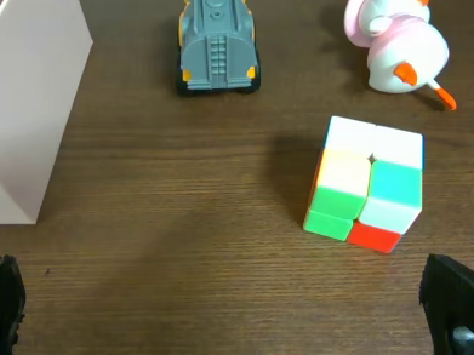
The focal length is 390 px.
The planar move that aligns the end effector with the grey toy is 0.4 cm right and 0.3 cm up.
With respect to the fingers, the colour cube is located on the right.
Looking down the gripper's axis, the fingertips are behind the colour cube by 9.5 cm.
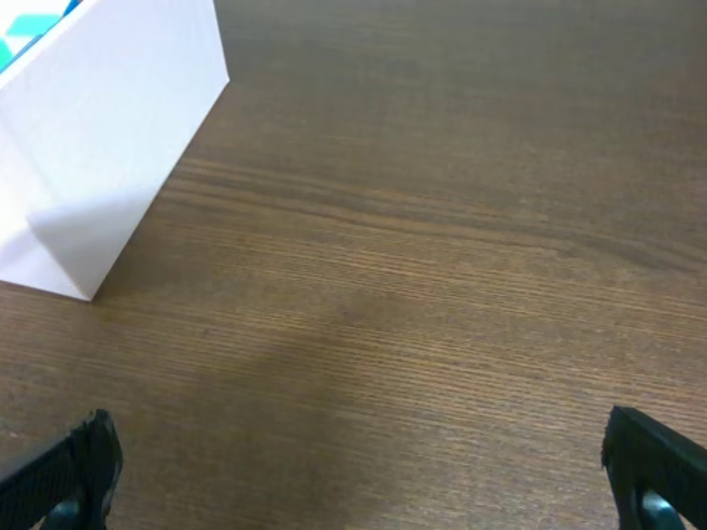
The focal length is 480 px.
The planar move that aligns the end effector with the box near column 21, row 184 is 12.0 cm left and 2.6 cm up.
Looking down the gripper's axis, the fingertips are behind the box near column 21, row 184 by 9.6 cm.
